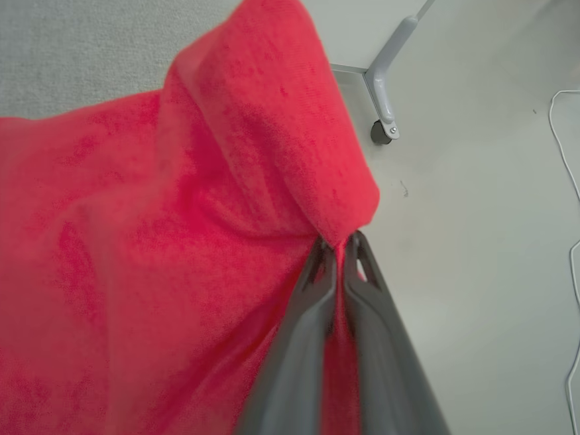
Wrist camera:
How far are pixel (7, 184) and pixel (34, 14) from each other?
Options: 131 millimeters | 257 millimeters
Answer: 131 millimeters
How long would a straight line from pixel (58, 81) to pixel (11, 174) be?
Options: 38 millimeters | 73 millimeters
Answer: 73 millimeters
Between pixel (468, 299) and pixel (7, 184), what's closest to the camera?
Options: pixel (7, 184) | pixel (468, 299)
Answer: pixel (7, 184)
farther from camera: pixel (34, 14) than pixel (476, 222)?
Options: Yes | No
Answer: No
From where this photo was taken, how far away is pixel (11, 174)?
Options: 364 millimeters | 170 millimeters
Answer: 170 millimeters
